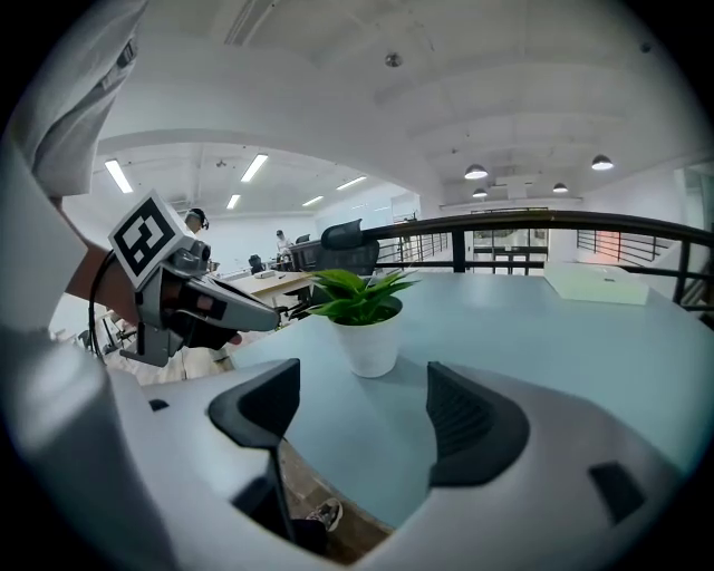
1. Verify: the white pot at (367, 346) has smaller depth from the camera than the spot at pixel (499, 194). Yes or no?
Yes
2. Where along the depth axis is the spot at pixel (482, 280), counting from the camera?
The range from the camera to the spot at pixel (482, 280) is 56.2 cm.
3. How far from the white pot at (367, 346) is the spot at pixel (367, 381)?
The distance from the spot at pixel (367, 381) to the white pot at (367, 346) is 6.3 cm.
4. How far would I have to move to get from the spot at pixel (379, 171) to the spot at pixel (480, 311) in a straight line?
The estimated distance from the spot at pixel (480, 311) to the spot at pixel (379, 171) is 326.8 cm.
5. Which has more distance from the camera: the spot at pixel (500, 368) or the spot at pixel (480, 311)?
Looking at the spot at pixel (480, 311) and the spot at pixel (500, 368), the one further back is the spot at pixel (480, 311).
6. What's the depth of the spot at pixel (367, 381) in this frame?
From the viewpoint of this photo, the spot at pixel (367, 381) is 21.3 cm away.
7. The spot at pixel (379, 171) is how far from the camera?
In this image, the depth of the spot at pixel (379, 171) is roughly 280.7 cm.
